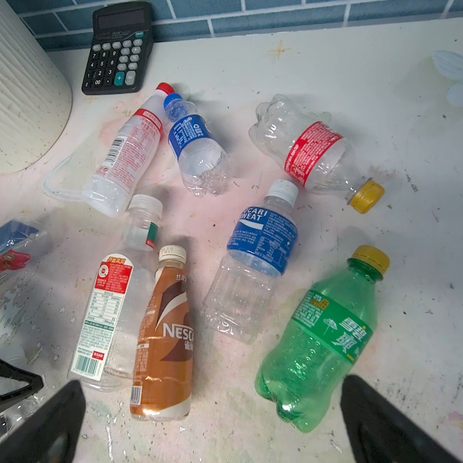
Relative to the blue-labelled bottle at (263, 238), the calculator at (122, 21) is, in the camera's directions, 205 mm to the left, 360 mm up and 212 mm forward.
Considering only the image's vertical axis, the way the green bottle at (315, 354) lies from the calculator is down.
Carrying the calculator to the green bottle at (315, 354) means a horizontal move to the right in the frame.
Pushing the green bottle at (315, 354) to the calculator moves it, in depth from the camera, farther
